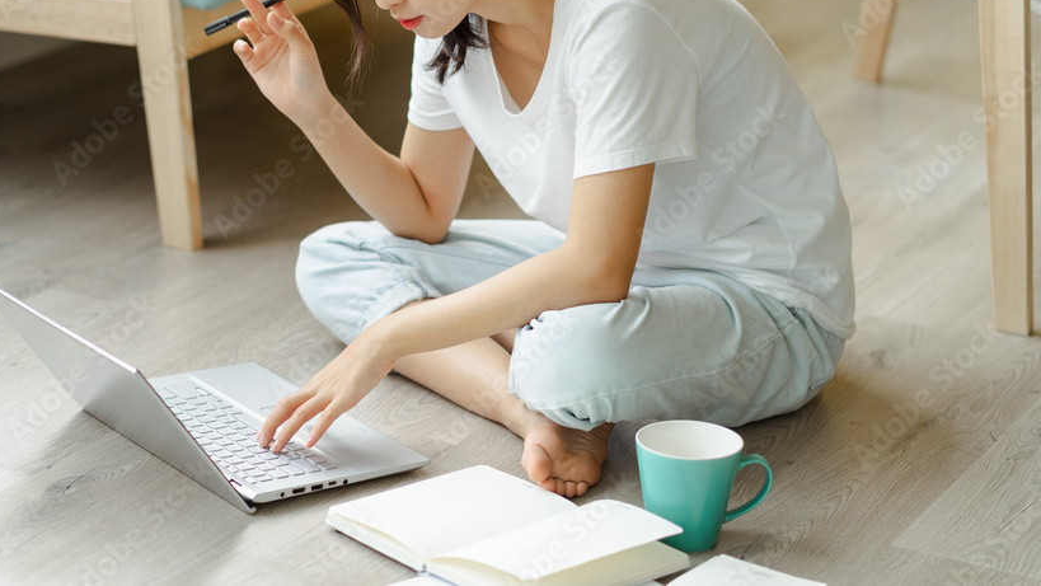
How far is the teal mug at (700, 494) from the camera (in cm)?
331.2
